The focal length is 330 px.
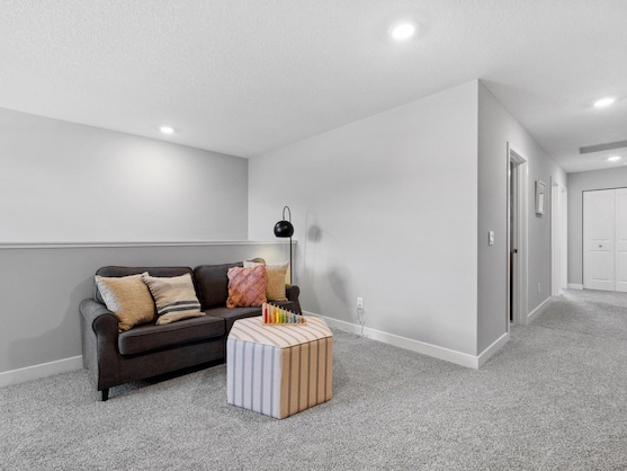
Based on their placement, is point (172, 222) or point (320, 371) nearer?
point (320, 371)

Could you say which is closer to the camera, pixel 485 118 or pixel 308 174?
pixel 485 118

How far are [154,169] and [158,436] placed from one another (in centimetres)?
348

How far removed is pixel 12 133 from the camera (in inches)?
131

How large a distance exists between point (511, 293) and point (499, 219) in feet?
5.18

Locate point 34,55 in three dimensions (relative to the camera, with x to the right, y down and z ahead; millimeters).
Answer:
(-2005, -1288, 2333)

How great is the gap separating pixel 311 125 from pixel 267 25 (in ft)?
6.07

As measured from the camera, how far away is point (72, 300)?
2.72 metres

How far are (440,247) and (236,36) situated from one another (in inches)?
91.0

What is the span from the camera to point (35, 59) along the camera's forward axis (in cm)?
238

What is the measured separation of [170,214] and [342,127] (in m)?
2.60

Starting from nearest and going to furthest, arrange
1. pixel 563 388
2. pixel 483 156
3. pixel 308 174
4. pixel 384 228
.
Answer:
1. pixel 563 388
2. pixel 483 156
3. pixel 384 228
4. pixel 308 174

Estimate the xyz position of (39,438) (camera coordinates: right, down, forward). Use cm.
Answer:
(-148, 110, 175)

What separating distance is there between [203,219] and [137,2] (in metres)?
3.29

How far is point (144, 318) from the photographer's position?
251 centimetres

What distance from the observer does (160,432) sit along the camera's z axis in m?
1.82

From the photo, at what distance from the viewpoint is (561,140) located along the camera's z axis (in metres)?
4.54

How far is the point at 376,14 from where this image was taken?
1948 millimetres

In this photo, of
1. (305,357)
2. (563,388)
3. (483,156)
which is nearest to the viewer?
(305,357)

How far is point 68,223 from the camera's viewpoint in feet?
12.1

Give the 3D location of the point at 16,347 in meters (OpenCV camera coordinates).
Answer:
(-2.25, 0.85, 2.45)

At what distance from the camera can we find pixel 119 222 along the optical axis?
4070mm

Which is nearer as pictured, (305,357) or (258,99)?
(305,357)
